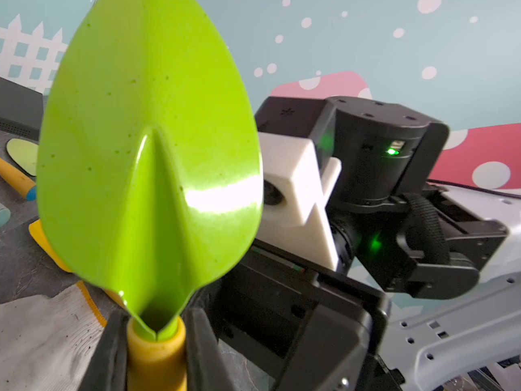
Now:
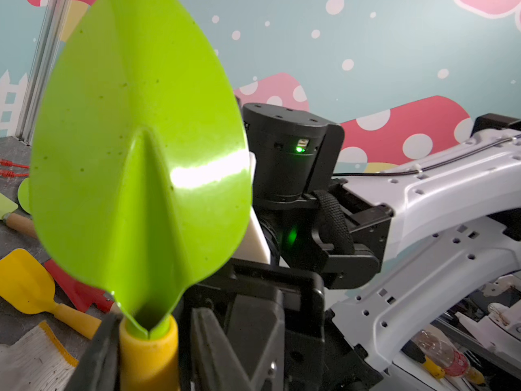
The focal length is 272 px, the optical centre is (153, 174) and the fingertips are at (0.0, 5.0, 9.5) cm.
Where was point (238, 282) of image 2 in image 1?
[321, 292]
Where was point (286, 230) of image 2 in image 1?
[366, 233]
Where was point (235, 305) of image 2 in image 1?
[315, 313]
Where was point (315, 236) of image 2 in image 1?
[401, 242]
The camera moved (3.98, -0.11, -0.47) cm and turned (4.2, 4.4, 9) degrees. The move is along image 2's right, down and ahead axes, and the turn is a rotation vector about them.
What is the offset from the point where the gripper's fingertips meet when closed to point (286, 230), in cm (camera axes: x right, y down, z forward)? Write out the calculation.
Same point in image 1: (366, 233)
Lens distortion: small
With the camera's turn undone = (366, 233) rotated by (-4.2, -4.4, -9) degrees = (344, 219)
Shift in x = 344 - 286 = 58 px
Pixels from centre = 344 - 153 = 191 px
Depth = (focal length · move right - pixels from centre · move ahead) / shift = (272 · 3.98 - 191 · (-0.47)) / 58 = (1082.56 - (-89.77)) / 58 = 1172.33 / 58 = 20.2 cm
Right of the camera ≈ 9.9 cm
Down from the camera ≈ 3.9 cm
From the fingertips = (right, down, depth) - fingertips = (9.9, 3.9, 20.2) - (0.0, 5.0, 9.5) = (9.9, -1.1, 10.7) cm
If I closed now, would that point be between the fingertips? no
